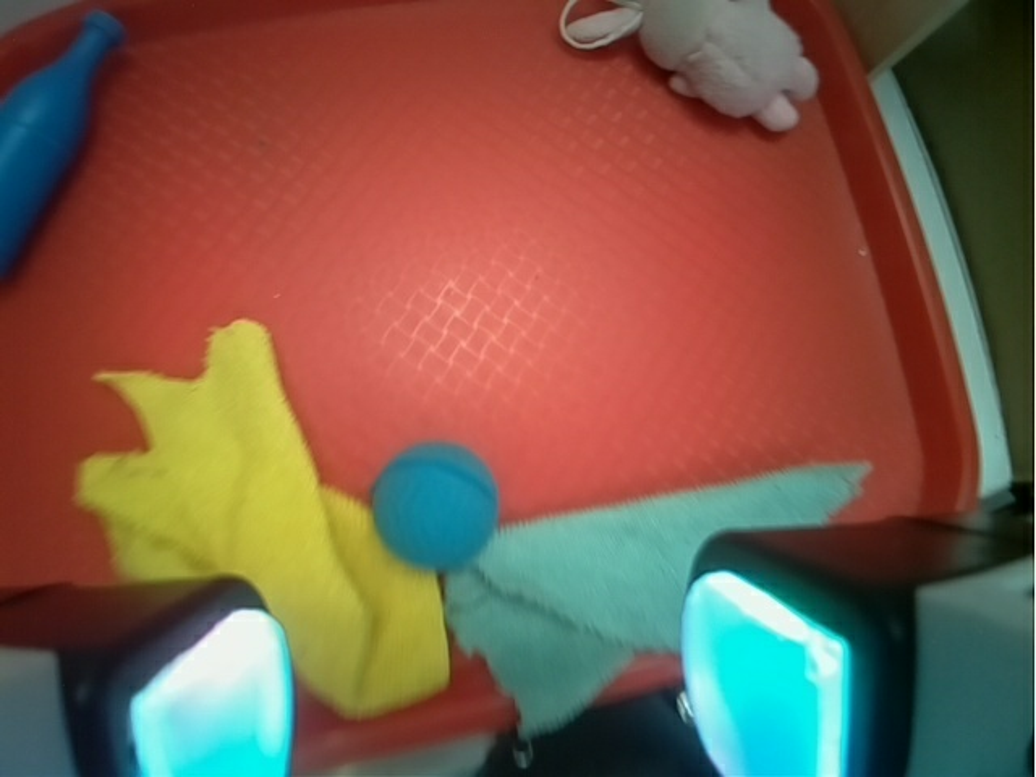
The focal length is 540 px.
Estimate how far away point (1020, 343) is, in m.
0.238
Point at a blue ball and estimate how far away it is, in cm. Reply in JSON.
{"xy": [436, 504], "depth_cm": 17.1}
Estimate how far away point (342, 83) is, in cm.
21.1
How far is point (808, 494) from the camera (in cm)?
20.9
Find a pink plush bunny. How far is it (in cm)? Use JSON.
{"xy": [719, 49], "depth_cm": 20.9}
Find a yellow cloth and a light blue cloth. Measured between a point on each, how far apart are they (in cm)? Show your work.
Yellow cloth: pixel (258, 488), depth ≈ 18.0 cm
Light blue cloth: pixel (648, 559), depth ≈ 19.6 cm
Gap across the image ≈ 14.1 cm
Depth gap = 19.6 - 18.0 = 1.6 cm
Straight-line distance = √(gap across the image² + depth gap²) = √(14.1² + 1.6²) = 14.2 cm
